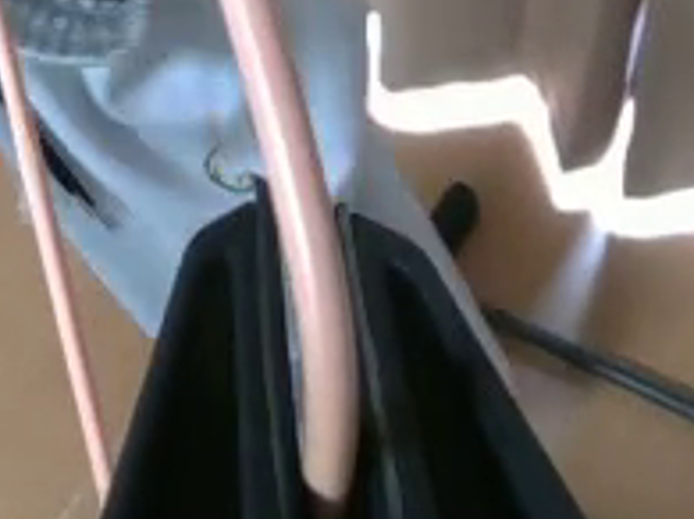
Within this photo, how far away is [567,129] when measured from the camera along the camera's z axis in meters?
1.063

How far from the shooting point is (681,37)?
2.927ft

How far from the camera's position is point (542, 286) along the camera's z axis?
1069mm

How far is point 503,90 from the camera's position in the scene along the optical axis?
1.074 m

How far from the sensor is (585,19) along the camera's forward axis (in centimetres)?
92.5

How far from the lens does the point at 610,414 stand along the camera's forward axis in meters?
1.017

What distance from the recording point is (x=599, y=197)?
1.096 metres

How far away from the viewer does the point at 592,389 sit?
1.026 meters
